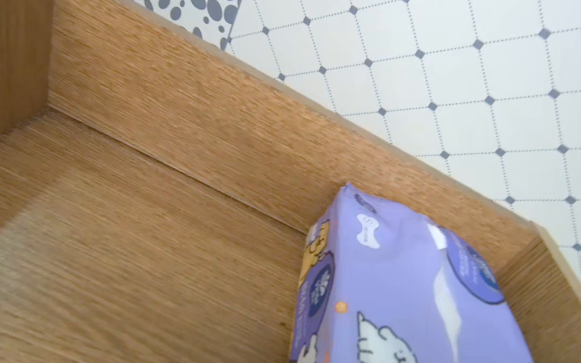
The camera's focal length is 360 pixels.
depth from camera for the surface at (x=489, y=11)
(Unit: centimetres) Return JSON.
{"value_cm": 28.1}
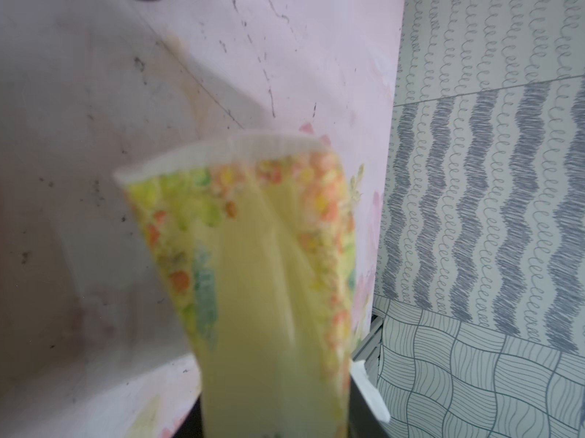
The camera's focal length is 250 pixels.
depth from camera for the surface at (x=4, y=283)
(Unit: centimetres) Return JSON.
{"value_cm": 7.5}
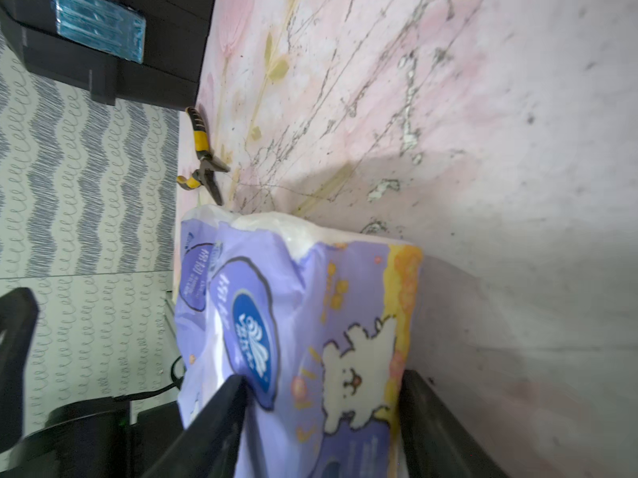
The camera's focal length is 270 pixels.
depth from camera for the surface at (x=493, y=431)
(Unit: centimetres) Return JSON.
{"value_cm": 8.6}
